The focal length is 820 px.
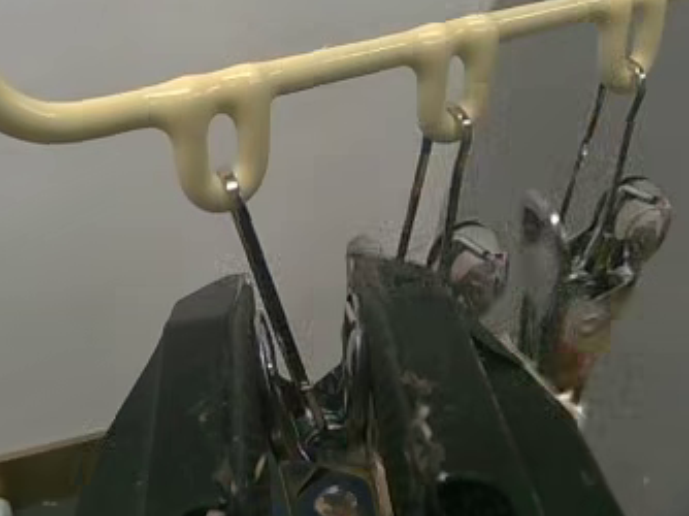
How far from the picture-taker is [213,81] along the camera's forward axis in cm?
8.7

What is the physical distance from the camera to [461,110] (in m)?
0.144

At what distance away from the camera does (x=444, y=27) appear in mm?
106

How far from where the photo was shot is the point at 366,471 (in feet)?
0.273

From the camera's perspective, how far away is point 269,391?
0.323 feet

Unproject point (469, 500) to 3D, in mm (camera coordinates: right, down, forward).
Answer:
(10, 19, 68)

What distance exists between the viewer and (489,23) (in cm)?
11.0

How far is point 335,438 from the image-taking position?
0.276 ft

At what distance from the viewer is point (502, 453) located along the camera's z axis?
0.070 meters

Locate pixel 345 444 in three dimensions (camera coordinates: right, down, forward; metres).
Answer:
(0.000, 0.018, 0.081)

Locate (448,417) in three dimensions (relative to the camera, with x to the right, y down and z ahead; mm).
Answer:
(9, 14, 73)

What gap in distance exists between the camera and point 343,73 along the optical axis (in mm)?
97
